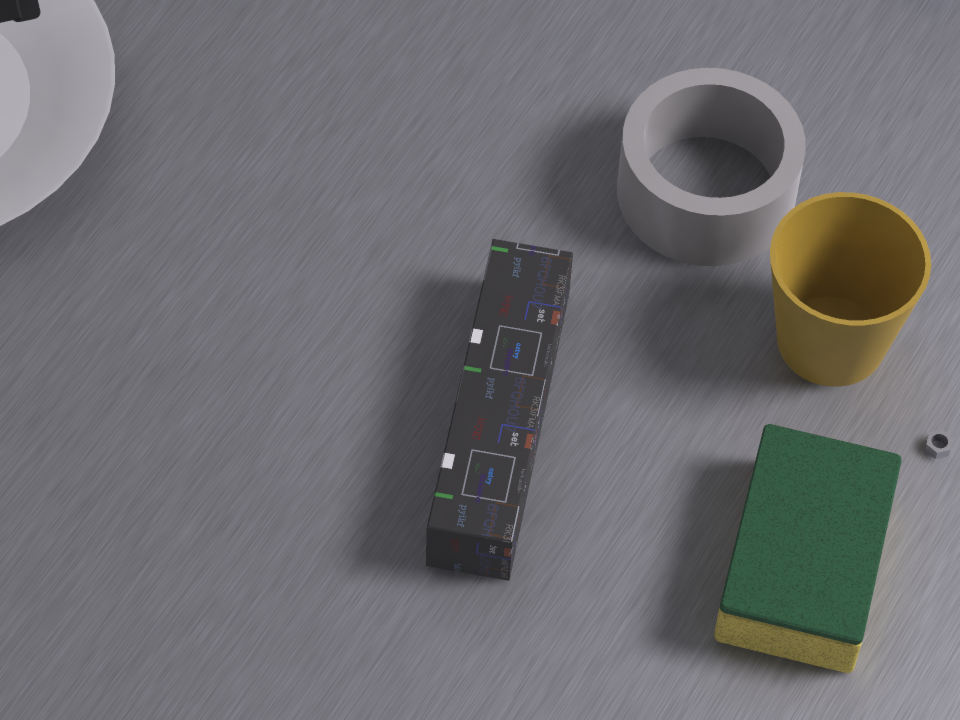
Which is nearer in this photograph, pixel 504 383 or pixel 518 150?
pixel 504 383

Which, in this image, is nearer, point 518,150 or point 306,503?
point 306,503

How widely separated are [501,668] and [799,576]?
15.5 cm

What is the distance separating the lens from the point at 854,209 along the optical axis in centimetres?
154.1

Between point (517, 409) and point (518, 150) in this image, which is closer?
point (517, 409)

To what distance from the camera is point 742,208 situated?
1.567m

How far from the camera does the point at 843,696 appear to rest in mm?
1468

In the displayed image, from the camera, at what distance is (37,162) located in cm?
161.5

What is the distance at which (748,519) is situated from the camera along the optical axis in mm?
1477

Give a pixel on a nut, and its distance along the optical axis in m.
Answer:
[938, 437], 1.546 m

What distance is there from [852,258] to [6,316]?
45.2 cm

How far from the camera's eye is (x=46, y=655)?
4.818 feet

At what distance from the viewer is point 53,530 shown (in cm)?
150.7

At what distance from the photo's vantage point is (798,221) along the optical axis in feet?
5.038

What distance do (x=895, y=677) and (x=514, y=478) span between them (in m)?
0.215

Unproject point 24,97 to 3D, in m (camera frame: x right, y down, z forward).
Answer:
(-0.255, -0.147, 1.649)

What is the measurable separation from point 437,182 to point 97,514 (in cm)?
27.4

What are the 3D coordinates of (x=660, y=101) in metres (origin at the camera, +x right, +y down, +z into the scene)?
(0.098, -0.140, 1.604)

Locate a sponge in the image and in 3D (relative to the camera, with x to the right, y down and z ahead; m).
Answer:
(808, 548), at (0.164, 0.094, 1.469)
